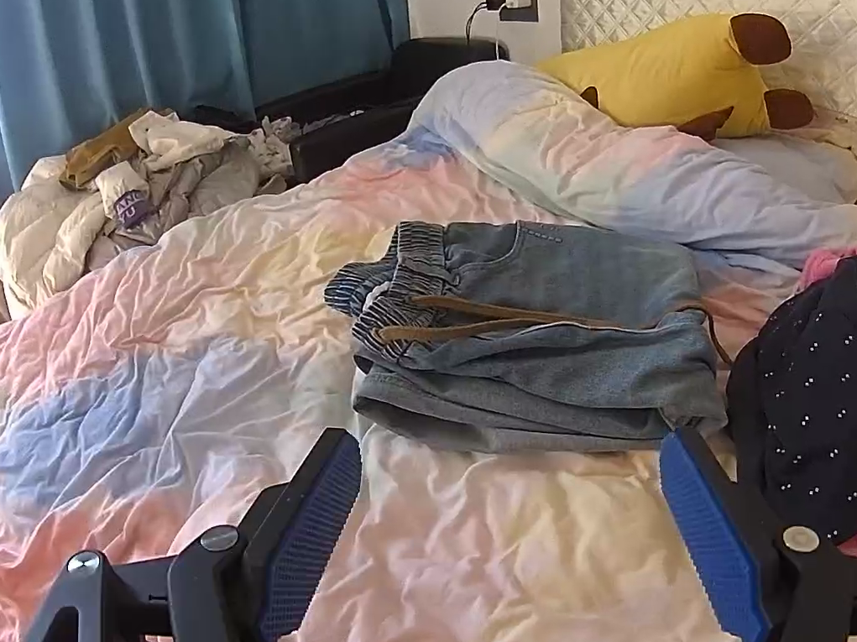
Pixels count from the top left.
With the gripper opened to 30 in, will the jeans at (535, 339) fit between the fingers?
Yep.

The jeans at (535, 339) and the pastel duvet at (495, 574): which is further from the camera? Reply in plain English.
My answer is the jeans.

